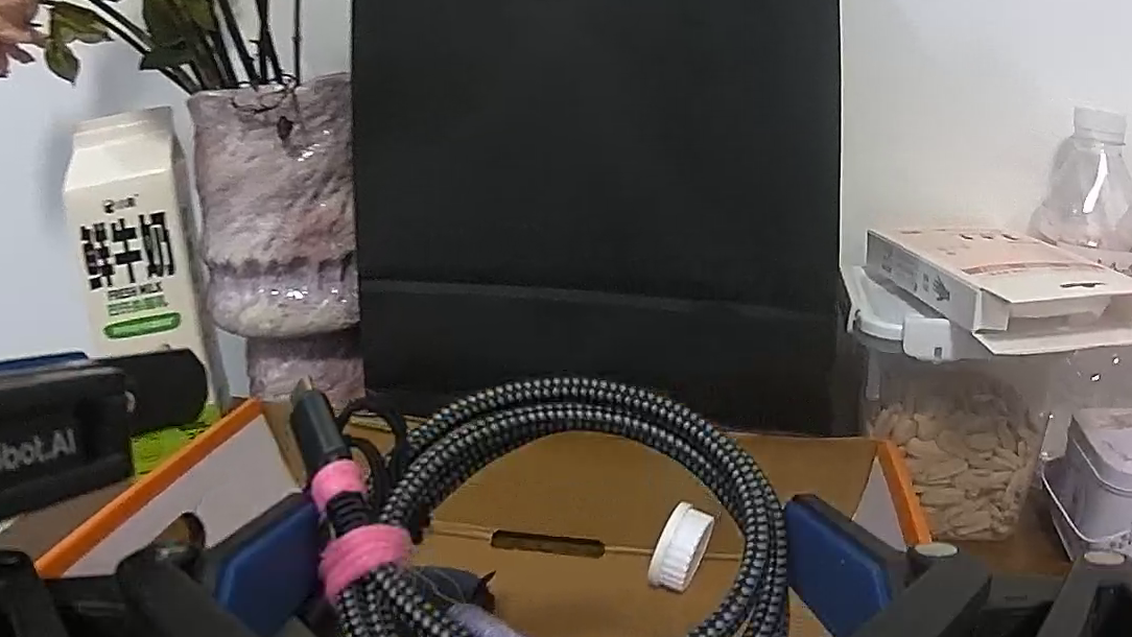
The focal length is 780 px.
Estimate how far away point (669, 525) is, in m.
0.332
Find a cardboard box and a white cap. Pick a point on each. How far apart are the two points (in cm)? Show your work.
Cardboard box: at (1019, 290), depth ≈ 27.7 cm
White cap: at (683, 545), depth ≈ 32.8 cm
Offset in the image plane ≈ 17.3 cm
Depth offset = 32.8 − 27.7 = 5.1 cm
Straight-line distance = √(offset in the image plane² + depth offset²) = √(17.3² + 5.1²) = 18.0 cm
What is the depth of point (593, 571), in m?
0.364
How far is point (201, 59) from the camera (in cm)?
39.6
